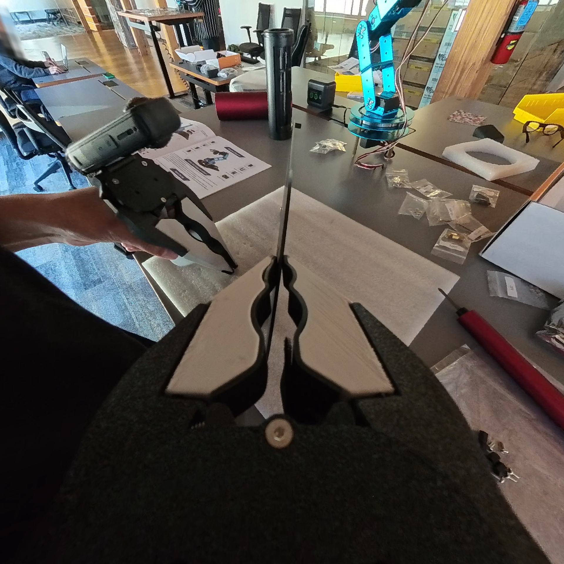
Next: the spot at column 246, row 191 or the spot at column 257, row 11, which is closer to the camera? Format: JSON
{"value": "spot at column 246, row 191"}

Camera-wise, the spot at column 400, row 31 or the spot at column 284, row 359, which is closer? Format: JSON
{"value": "spot at column 284, row 359"}

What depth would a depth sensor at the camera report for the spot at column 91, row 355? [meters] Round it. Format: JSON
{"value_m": 0.20}

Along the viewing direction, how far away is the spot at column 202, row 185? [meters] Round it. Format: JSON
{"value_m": 0.45}

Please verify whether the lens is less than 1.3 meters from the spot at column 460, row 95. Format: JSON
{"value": false}

